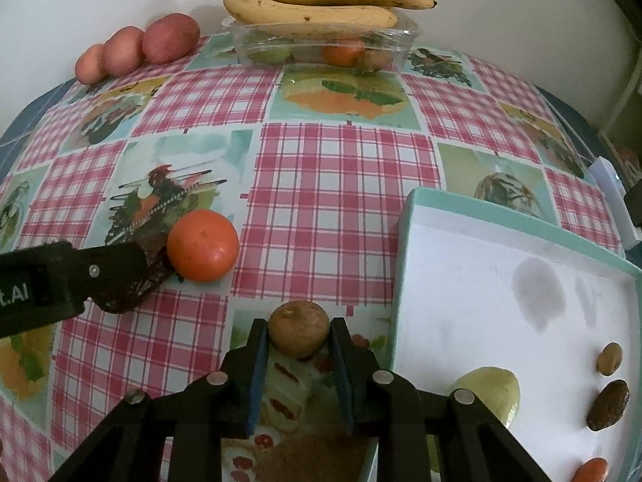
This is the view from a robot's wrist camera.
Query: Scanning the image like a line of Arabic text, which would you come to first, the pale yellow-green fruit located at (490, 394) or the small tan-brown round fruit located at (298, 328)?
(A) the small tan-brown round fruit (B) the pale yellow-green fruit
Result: B
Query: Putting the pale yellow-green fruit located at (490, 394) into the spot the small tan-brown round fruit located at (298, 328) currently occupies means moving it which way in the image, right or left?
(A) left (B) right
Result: A
